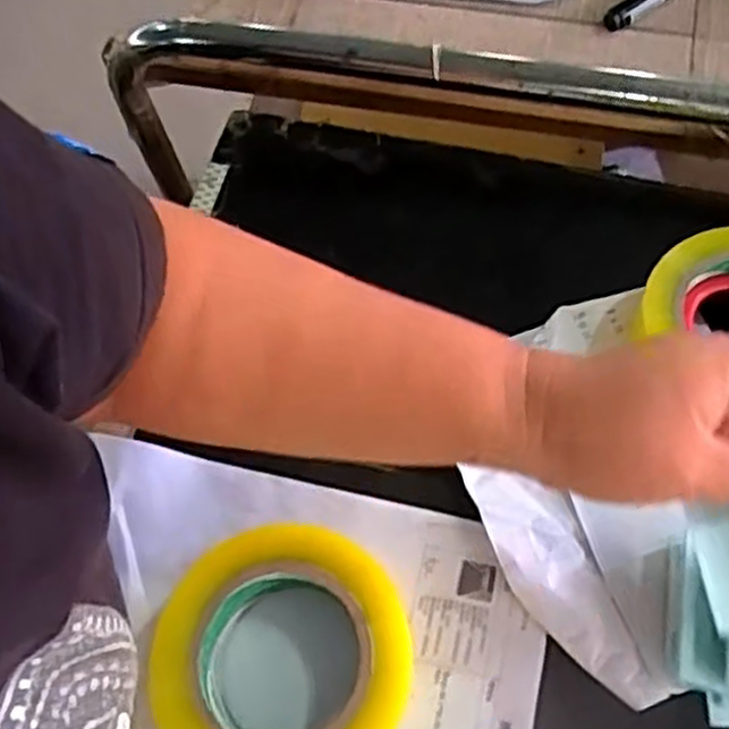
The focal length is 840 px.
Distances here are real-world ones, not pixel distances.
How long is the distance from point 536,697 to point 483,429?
0.17 m

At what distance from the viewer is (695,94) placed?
1.565ft

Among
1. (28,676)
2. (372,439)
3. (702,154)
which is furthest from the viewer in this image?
(702,154)

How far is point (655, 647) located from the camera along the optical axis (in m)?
0.42

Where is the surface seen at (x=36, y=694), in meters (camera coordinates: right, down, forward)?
(-0.088, 0.088, 0.234)

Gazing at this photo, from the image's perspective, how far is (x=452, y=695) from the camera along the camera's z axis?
1.399ft

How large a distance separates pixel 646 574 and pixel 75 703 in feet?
0.98

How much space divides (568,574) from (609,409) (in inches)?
6.00

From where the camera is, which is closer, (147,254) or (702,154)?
(147,254)

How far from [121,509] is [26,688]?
0.24 meters

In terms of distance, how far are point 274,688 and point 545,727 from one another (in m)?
0.14

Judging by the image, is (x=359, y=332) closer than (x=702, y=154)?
Yes

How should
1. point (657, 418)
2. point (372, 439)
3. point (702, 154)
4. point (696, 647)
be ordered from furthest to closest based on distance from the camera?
1. point (702, 154)
2. point (696, 647)
3. point (372, 439)
4. point (657, 418)

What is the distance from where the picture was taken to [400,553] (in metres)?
0.46

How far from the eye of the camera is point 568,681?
428 millimetres

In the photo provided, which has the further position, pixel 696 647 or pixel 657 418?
pixel 696 647

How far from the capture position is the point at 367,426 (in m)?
0.34

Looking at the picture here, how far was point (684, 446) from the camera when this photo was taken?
310 millimetres

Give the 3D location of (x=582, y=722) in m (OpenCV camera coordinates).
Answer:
(0.107, 0.176, 0.423)

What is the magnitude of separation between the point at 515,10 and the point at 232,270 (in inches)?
13.36

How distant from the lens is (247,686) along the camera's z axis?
1.445ft

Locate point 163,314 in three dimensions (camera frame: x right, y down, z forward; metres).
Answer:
(-0.081, -0.020, 0.339)

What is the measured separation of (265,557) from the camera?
16.32 inches
